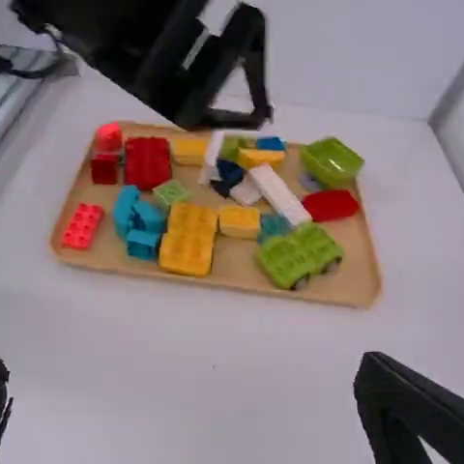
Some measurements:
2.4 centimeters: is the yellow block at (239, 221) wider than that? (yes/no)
yes
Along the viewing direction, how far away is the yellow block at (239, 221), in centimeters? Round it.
45 centimeters
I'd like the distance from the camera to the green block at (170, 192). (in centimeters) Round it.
48 centimeters
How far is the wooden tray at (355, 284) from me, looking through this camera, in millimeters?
432 millimeters
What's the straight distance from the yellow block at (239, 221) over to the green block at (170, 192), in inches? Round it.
4 inches
